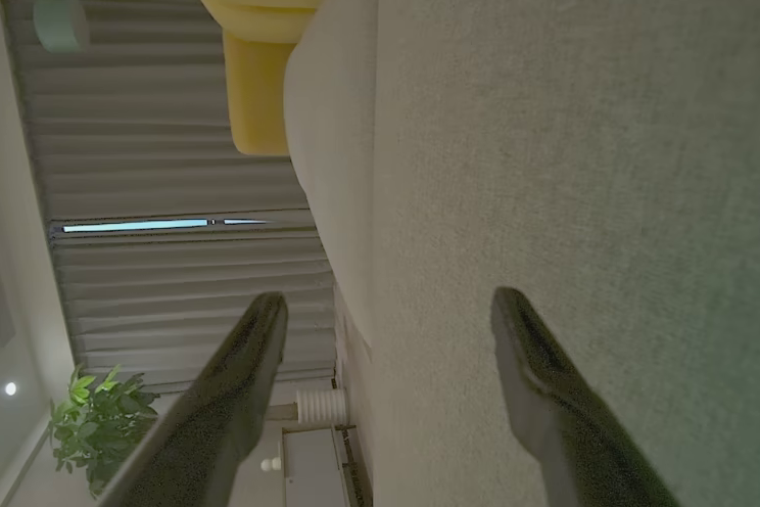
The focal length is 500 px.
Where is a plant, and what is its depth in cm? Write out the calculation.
Location: (100, 422)
Edges: (59, 470), (126, 380)
Size in the image = sqrt((126 - 59)^2 + (470 - 380)^2) = 112 px
True size ≈ 70.7 cm
Depth = focal length * true size / size in the image = 500 * 70.7 / 112 = 315.6 cm
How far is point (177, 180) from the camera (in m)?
3.645
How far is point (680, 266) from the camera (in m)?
0.111
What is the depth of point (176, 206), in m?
3.705
